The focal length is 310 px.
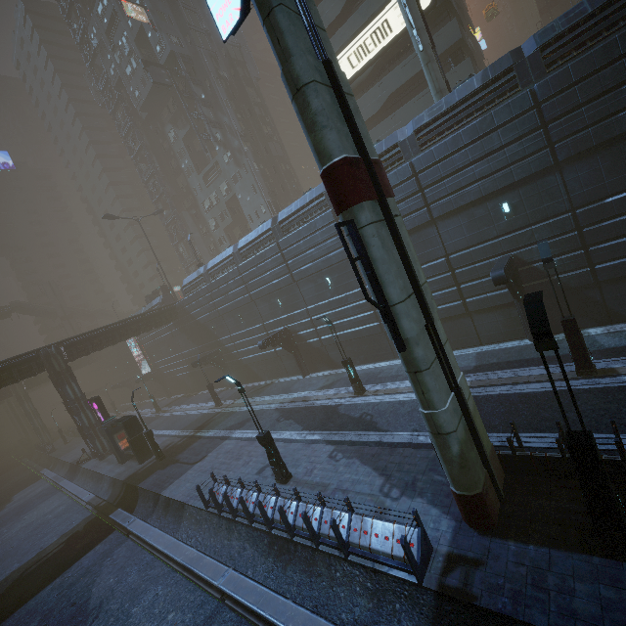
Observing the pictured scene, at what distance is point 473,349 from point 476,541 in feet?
42.8

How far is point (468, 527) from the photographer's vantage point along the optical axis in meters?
8.62

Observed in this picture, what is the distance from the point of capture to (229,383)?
3644cm

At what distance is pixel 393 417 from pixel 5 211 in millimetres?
104797

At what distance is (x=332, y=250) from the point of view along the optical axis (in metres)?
23.2

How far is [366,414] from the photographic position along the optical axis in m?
17.2

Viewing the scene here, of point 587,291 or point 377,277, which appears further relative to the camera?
point 587,291

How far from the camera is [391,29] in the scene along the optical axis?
25.9m

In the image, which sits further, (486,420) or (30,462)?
(30,462)

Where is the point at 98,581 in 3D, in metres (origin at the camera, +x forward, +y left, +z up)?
(14.90, 10.22, -12.78)

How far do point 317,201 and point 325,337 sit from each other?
10904 mm

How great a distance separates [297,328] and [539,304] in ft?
72.7

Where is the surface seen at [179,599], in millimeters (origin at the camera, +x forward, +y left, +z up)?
(11875, 5065, -10854)

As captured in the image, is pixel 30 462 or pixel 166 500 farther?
pixel 30 462

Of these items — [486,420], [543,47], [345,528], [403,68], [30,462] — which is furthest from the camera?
[30,462]

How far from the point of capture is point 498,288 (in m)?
17.6

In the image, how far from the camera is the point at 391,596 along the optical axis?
26.9 feet

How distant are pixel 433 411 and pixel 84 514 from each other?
2774 centimetres

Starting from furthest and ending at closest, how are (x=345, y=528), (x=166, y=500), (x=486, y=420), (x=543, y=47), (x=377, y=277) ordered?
(x=166, y=500) → (x=543, y=47) → (x=486, y=420) → (x=345, y=528) → (x=377, y=277)

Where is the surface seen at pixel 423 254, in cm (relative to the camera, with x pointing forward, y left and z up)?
(1962, -690, 365)

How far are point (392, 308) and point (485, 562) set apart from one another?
657 centimetres

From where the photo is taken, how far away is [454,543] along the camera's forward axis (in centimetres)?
838

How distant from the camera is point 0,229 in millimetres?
75125
